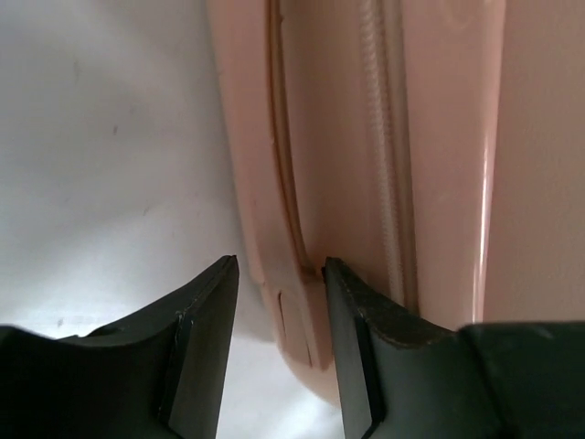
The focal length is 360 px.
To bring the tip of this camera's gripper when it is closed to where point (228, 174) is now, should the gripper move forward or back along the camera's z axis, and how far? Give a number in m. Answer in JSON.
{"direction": "forward", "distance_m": 0.053}

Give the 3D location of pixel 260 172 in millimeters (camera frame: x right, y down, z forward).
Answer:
(-13, -20, 137)

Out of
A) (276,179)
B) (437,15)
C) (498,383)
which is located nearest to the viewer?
(498,383)

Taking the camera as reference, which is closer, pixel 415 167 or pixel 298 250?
pixel 415 167

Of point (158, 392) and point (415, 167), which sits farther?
point (415, 167)

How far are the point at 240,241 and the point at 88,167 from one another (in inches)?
3.73

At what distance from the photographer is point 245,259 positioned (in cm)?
22.3

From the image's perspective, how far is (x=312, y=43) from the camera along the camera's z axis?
11.5 cm

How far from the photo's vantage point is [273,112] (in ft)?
0.415

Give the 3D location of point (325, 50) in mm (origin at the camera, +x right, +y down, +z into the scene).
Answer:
(10, -55, 113)

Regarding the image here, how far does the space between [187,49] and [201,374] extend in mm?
150

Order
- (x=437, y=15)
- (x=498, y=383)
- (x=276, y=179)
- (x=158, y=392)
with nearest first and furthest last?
(x=498, y=383)
(x=158, y=392)
(x=437, y=15)
(x=276, y=179)

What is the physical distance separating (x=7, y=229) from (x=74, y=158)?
3.5cm

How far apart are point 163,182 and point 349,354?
12.7 centimetres

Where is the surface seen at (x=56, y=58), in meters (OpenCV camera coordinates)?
(-0.089, -0.062, 0.132)

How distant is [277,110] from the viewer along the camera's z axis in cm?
12.7

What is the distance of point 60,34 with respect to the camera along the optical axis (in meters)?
0.132

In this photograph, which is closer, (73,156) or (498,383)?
(498,383)

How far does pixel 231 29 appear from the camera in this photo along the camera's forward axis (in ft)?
0.406

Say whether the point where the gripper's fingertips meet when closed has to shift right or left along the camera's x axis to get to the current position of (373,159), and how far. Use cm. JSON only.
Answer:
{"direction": "right", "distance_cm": 3.1}

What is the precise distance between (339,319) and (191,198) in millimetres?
113

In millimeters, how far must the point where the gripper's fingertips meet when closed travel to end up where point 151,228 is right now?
68

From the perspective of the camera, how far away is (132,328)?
0.075 m

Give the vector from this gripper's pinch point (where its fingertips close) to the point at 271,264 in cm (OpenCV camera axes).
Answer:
(-0.5, 0.1, 0.5)

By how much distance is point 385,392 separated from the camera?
57 millimetres

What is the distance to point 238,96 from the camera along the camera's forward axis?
0.131 m

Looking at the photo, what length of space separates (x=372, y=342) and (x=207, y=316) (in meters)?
0.051
